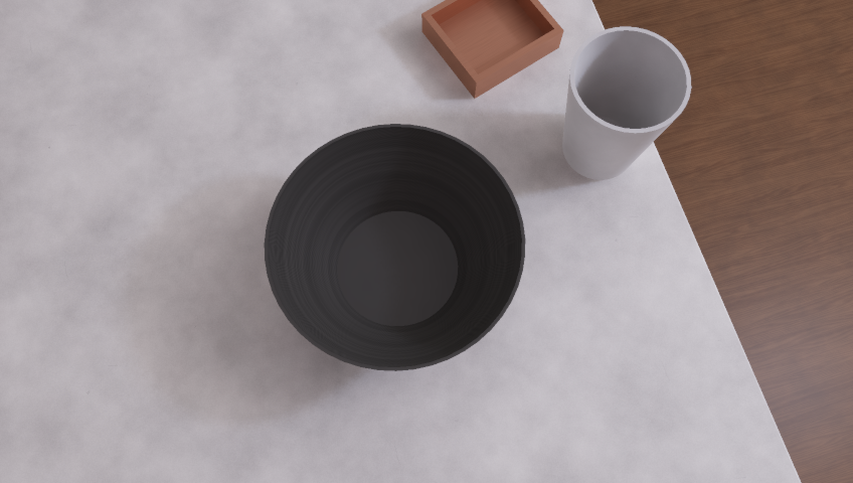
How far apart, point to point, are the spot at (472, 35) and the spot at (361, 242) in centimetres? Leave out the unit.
20.0
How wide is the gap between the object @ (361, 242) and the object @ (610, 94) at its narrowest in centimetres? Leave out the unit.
6.4
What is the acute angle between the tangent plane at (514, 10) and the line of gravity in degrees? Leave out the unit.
89
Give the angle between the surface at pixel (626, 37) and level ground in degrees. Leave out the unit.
83
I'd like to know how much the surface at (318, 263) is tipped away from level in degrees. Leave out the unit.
52
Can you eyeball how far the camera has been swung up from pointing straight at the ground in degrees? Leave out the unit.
19
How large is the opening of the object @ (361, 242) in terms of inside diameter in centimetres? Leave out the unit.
17.0
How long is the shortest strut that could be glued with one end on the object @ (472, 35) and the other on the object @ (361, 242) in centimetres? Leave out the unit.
8.1
